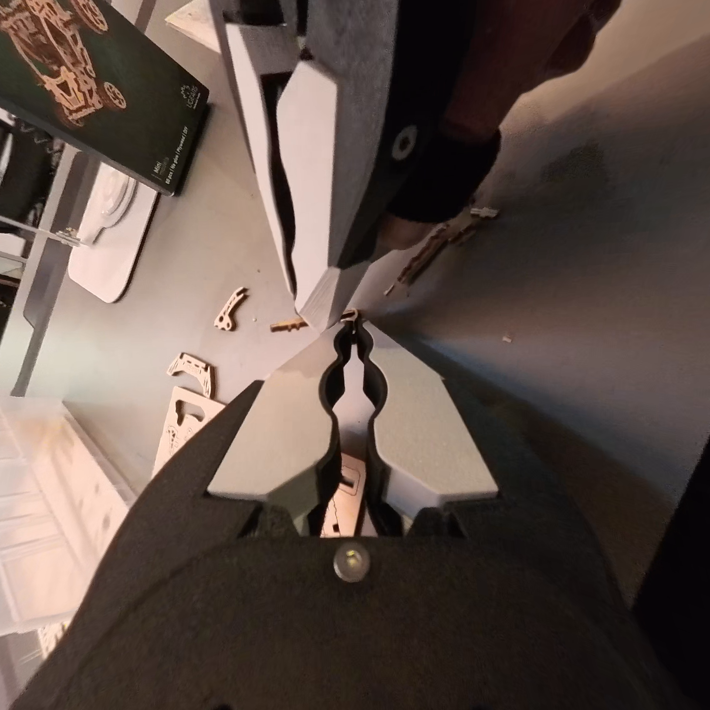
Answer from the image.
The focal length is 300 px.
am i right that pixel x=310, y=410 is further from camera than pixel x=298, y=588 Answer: yes
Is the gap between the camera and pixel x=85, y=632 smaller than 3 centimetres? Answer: no
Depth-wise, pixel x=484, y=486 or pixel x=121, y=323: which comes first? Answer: pixel x=484, y=486
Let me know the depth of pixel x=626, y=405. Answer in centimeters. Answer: 10.0 centimetres
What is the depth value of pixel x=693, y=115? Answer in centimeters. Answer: 10.2 centimetres
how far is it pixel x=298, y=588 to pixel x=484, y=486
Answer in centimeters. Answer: 4.2 centimetres
